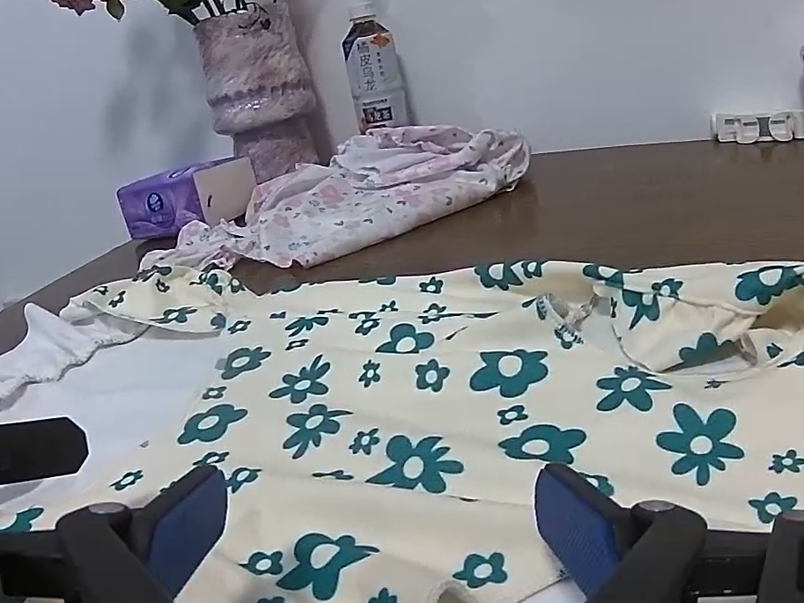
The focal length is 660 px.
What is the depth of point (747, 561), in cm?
7.6
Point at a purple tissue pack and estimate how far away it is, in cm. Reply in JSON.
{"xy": [205, 191], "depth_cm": 67.1}
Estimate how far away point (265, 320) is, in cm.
38.1
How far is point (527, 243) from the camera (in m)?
0.435
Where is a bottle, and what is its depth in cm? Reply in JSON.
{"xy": [372, 56], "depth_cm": 71.0}
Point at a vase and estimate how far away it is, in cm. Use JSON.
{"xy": [254, 64], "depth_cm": 72.6}
